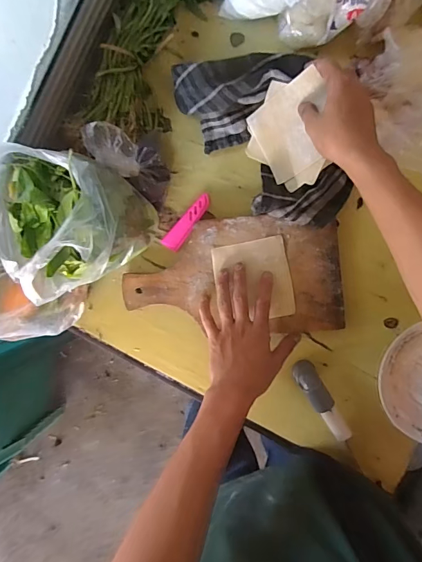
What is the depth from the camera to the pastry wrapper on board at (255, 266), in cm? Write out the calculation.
Edge pixels: (256, 239), (272, 319)
Real size across the line of sight ≈ 11.2 cm
Size in the image = √((272 - 256)² + (319 - 239)²) = 82 px
Focal length ≈ 400 px
Depth = focal length · real size / size in the image = 400 · 11.2 / 82 = 54.6 cm
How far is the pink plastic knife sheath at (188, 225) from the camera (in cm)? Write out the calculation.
Edge pixels: (209, 196), (166, 247)
Real size across the line of sight ≈ 9.2 cm
Size in the image = √((209 - 166)² + (247 - 196)²) = 67 px
Depth = focal length · real size / size in the image = 400 · 9.2 / 67 = 54.9 cm
